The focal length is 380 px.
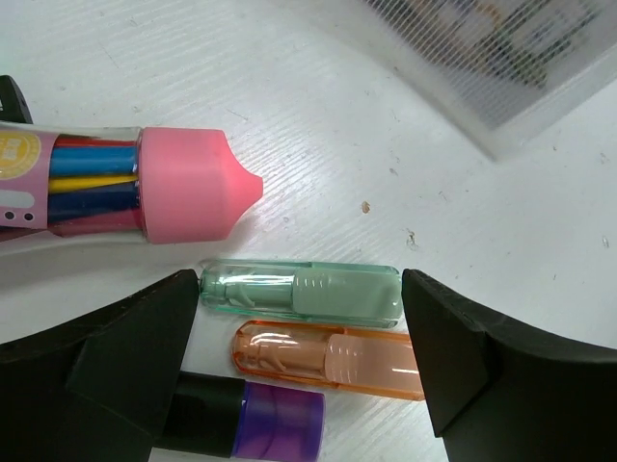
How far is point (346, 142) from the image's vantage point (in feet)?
0.598

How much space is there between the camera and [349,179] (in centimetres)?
17.9

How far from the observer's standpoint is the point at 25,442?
0.066 metres

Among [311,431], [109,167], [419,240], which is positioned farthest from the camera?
[419,240]

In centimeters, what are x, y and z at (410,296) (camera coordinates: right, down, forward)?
(3.6, 2.2, 13.6)

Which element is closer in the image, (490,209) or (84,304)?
(84,304)

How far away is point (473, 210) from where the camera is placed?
0.629ft

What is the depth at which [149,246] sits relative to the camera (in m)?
0.153

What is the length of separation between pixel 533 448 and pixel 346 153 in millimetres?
141

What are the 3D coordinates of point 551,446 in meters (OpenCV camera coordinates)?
(0.039, 0.034, 0.061)

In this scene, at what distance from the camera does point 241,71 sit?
177mm

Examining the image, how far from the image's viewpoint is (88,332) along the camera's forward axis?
86mm

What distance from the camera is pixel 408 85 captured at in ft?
0.644

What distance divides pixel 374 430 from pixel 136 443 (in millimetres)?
99

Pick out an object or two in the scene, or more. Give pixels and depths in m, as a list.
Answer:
- green marker (300, 294): 0.150 m
- pink-capped pen case (146, 184): 0.118 m

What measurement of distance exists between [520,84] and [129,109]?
183mm

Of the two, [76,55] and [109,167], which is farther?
[76,55]

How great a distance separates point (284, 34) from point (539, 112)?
13.6cm
